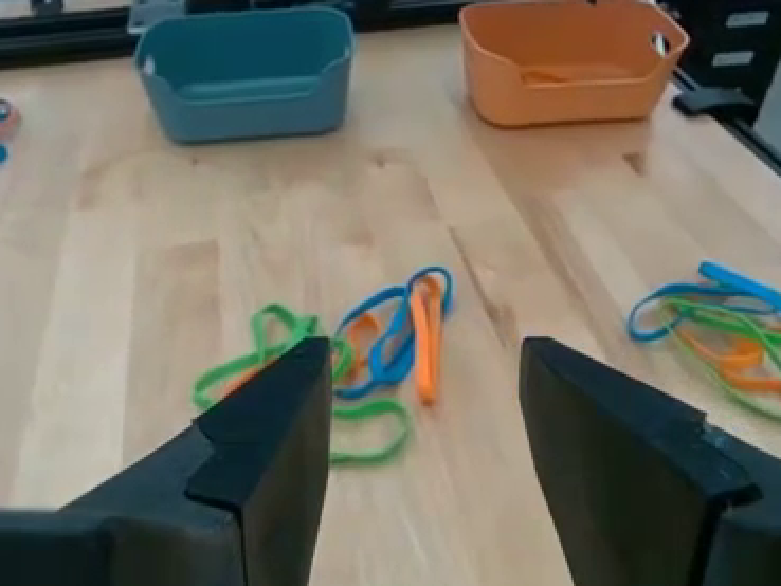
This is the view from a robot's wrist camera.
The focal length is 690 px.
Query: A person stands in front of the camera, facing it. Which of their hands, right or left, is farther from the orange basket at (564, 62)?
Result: right
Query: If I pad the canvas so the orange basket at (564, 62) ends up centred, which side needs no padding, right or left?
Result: left
